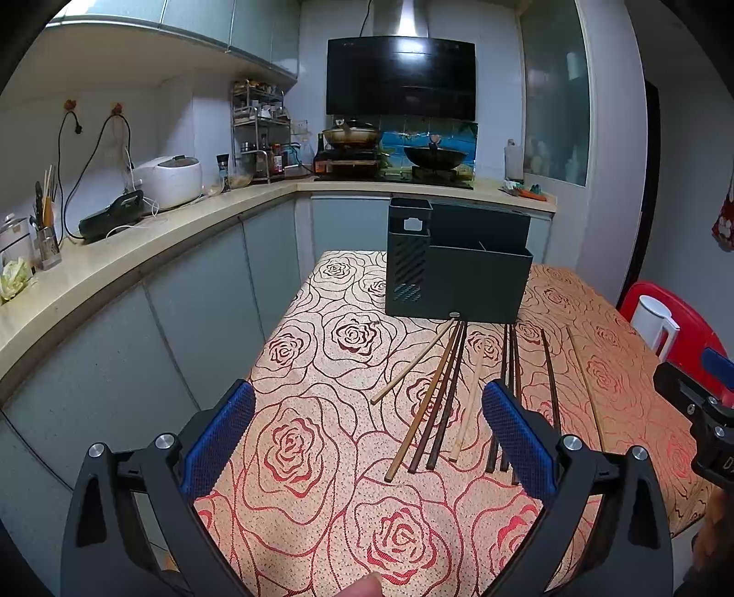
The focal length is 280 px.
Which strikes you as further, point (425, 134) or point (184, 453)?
point (425, 134)

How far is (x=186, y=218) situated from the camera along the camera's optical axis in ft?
2.056

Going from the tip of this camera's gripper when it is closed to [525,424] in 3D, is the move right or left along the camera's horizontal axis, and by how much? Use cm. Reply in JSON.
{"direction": "right", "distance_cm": 5.1}

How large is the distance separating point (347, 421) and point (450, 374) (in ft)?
0.432

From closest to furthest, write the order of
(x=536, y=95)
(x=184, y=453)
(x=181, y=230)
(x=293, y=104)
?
(x=184, y=453)
(x=181, y=230)
(x=536, y=95)
(x=293, y=104)

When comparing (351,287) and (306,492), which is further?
(351,287)

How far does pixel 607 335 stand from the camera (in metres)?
0.361

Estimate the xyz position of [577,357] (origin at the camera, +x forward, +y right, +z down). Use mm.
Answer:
(323, 308, 77)

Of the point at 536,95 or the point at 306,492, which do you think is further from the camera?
the point at 536,95

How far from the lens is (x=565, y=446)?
6.0 cm

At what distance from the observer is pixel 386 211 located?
1193 mm

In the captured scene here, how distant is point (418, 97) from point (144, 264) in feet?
5.010

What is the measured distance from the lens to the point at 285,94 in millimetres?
1408

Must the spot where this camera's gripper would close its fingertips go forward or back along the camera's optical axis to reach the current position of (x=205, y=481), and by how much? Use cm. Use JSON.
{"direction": "back", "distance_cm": 7.0}

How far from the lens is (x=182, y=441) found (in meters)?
0.065

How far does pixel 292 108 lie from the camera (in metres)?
1.451

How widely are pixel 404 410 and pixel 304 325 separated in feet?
0.651

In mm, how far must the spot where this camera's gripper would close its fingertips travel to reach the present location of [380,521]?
135

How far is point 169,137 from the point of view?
2.934 ft

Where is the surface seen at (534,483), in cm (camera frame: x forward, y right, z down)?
(5.8, 4.8, 5.1)

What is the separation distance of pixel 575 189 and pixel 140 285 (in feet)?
4.706

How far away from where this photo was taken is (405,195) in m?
1.145

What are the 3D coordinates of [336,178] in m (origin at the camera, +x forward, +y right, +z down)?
(1.270, -0.145, -0.608)

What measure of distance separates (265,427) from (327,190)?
113.6cm

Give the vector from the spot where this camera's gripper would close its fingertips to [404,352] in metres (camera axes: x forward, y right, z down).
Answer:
(0.218, 0.048, 0.025)

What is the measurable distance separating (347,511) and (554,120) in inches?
61.60

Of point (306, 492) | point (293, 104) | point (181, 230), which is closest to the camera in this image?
point (306, 492)
